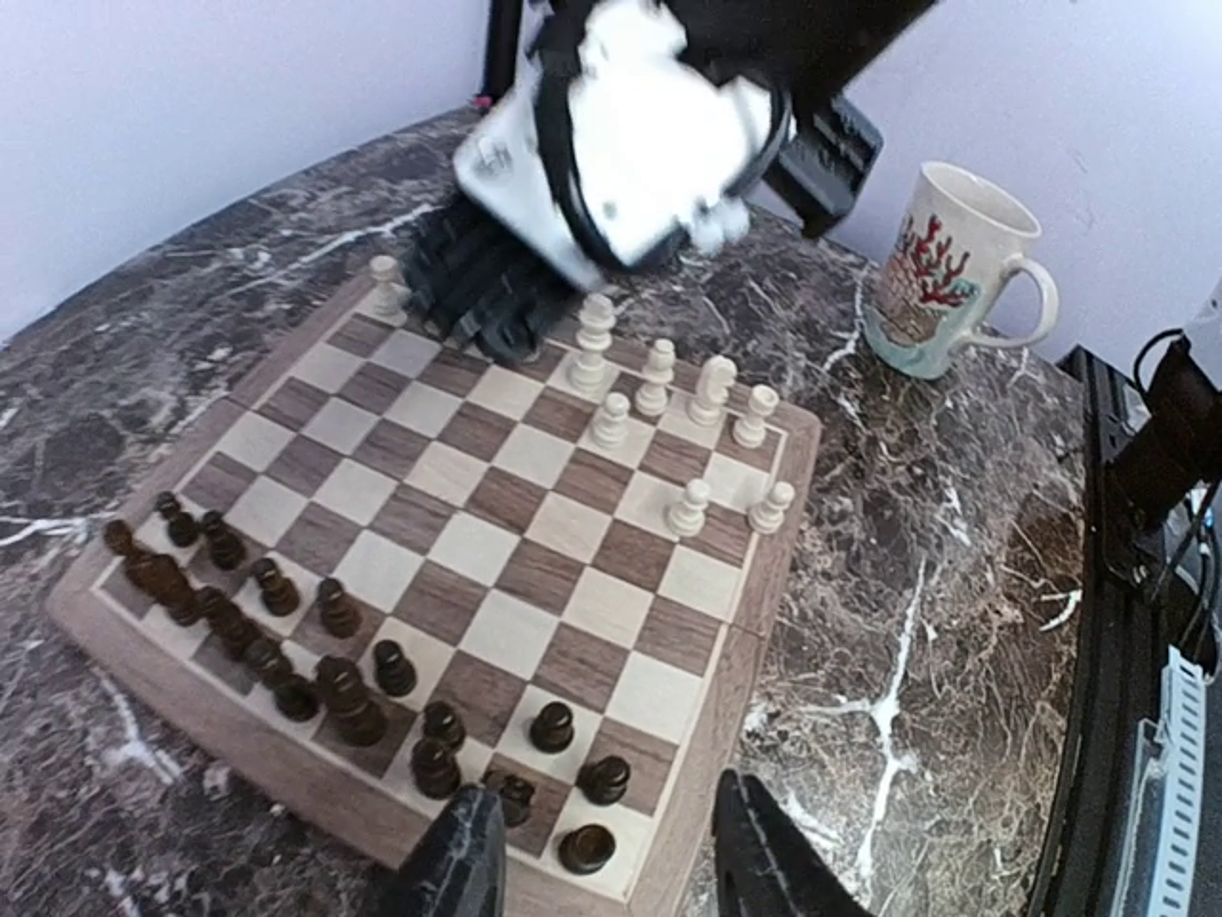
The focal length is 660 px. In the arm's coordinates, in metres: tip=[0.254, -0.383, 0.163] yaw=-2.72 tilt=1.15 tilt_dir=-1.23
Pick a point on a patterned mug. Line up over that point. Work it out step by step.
Patterned mug: pixel (965, 239)
Going straight down, the gripper lands at: (541, 879)
Gap right in the picture ≈ 0.238 m
Gap up in the picture ≈ 0.314 m
Picture right, in the arm's axes = (cos(yaw), sin(yaw)) = (cos(-2.72), sin(-2.72)) = (-0.912, -0.409)
Picture up, in the arm's axes = (-sin(yaw), cos(yaw)) = (0.409, -0.912)
Move = gap right × picture right + gap up × picture up = 0.238 × (-0.912, -0.409) + 0.314 × (0.409, -0.912) = (-0.089, -0.384) m
Target = tip + move = (0.254, -0.383) + (-0.089, -0.384) = (0.165, -0.767) m
Distance to move = √((-0.089)² + (-0.384)²) = 0.394 m
Lined up before moving (within 0.02 m)? 0.394 ≥ 0.02, so no
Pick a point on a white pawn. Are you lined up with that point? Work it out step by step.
White pawn: pixel (766, 516)
Going straight down, the gripper lands at: (541, 879)
Gap right in the picture ≈ 0.094 m
Gap up in the picture ≈ 0.152 m
Picture right, in the arm's axes = (cos(yaw), sin(yaw)) = (cos(-2.72), sin(-2.72)) = (-0.912, -0.409)
Picture up, in the arm's axes = (-sin(yaw), cos(yaw)) = (0.409, -0.912)
Move = gap right × picture right + gap up × picture up = 0.094 × (-0.912, -0.409) + 0.152 × (0.409, -0.912) = (-0.024, -0.177) m
Target = tip + move = (0.254, -0.383) + (-0.024, -0.177) = (0.230, -0.560) m
Distance to move = √((-0.024)² + (-0.177)²) = 0.179 m
Lined up (within 0.02 m)? 0.179 ≥ 0.02, so no
